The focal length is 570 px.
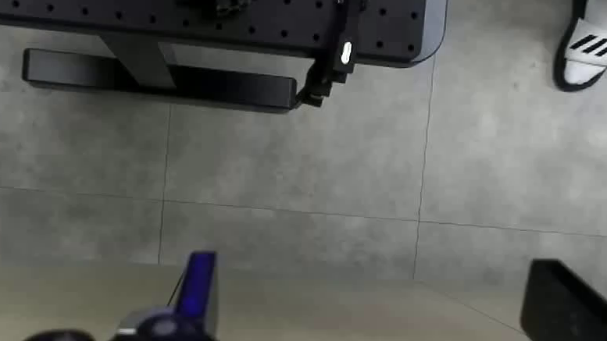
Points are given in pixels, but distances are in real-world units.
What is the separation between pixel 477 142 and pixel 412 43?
1033 millimetres

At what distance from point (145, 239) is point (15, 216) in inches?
12.35

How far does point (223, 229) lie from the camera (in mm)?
1405

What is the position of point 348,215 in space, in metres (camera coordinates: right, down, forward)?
(0.113, 0.116, 1.454)

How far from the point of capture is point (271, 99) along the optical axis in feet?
4.263

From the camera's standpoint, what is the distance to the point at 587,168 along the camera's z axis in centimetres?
155.3

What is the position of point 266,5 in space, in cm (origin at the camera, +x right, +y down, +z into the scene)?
(-3.4, -14.5, 51.7)

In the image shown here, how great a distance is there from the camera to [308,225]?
143.8 centimetres

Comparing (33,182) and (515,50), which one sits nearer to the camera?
(33,182)

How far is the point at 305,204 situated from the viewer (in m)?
1.440

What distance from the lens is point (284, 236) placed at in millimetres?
1427

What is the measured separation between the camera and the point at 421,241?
1.478 m

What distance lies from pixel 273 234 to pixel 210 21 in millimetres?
959

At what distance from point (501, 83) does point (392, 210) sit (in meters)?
0.427

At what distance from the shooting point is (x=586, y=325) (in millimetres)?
133

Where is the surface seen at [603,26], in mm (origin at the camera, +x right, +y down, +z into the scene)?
(718, -342, 1458)

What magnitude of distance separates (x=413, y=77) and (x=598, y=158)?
0.539 m

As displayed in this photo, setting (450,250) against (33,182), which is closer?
(33,182)

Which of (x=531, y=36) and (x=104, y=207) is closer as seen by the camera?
(x=104, y=207)

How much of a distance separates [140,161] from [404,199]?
66.8 centimetres

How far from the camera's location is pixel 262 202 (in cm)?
142.4
